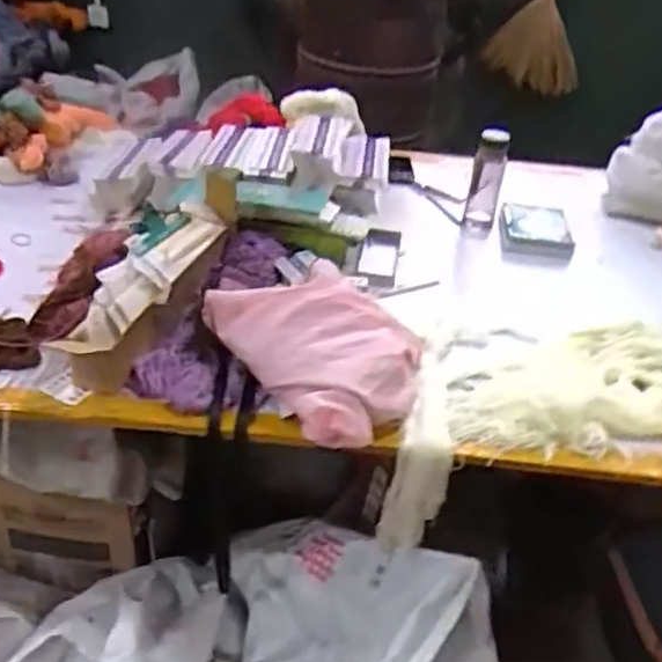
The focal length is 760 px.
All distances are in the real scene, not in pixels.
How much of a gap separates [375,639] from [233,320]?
55.1cm

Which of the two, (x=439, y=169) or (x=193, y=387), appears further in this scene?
(x=439, y=169)

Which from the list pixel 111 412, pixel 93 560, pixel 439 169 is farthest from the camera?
pixel 439 169

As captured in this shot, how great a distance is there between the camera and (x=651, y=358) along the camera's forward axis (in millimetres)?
1254

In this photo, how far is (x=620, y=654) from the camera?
1.30 metres

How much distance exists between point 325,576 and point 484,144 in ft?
3.07

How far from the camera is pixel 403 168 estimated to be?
2.00 metres

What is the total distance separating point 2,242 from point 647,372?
1175 millimetres

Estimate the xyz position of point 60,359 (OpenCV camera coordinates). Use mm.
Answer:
(-420, 44, 1180)

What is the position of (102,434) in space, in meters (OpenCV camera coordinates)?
(-0.365, 0.166, 1.212)

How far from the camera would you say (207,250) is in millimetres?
1315

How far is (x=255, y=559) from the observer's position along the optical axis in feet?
4.57

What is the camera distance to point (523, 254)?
5.348ft

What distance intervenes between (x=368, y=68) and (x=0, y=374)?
2.06m

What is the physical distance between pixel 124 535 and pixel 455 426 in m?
0.64

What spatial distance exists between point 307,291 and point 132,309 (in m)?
0.28

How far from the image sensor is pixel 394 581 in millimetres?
1227

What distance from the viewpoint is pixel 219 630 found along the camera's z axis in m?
1.27

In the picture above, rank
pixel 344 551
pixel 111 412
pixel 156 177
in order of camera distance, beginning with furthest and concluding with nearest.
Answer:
pixel 156 177
pixel 344 551
pixel 111 412

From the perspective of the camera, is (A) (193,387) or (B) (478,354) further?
(B) (478,354)

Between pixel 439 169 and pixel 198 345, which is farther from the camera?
pixel 439 169

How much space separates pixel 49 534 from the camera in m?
1.39

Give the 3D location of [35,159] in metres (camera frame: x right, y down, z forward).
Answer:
(-0.626, -0.363, 1.617)
